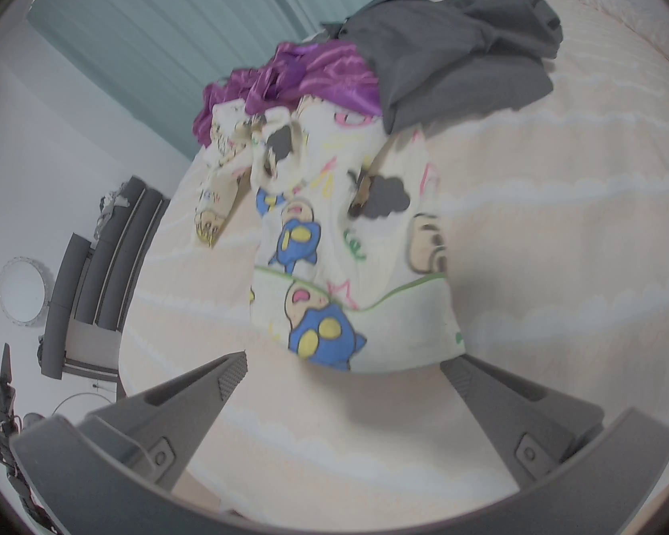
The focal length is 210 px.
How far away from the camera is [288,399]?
0.371ft

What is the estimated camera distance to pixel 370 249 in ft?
0.397

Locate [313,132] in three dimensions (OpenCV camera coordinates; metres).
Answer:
(-0.017, -0.106, 0.143)

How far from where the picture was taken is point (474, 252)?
0.095 m

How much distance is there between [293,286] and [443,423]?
0.102 meters

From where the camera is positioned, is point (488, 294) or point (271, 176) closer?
point (488, 294)

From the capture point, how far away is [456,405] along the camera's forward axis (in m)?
0.075

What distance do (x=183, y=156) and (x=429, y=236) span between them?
94.06 inches

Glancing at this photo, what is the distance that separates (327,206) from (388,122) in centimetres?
7.4

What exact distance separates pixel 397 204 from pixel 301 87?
0.153 meters

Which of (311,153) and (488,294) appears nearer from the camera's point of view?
(488,294)

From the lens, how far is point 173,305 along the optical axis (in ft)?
0.743

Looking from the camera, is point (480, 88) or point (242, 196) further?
point (242, 196)

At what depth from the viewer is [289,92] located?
16.6 centimetres

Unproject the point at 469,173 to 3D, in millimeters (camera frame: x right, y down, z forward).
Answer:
(87, -60, 110)

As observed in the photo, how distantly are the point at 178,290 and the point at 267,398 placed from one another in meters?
0.202

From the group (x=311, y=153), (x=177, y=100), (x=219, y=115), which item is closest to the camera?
(x=311, y=153)

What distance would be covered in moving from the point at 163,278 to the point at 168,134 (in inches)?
79.48

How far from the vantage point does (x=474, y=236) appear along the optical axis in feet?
0.319

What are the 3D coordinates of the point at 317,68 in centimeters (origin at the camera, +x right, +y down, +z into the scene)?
(-1.7, -18.9, 14.5)

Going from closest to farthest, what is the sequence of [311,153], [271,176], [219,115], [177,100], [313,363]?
[313,363]
[311,153]
[271,176]
[219,115]
[177,100]

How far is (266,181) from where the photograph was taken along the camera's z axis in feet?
0.552

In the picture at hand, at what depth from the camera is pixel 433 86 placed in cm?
10.5
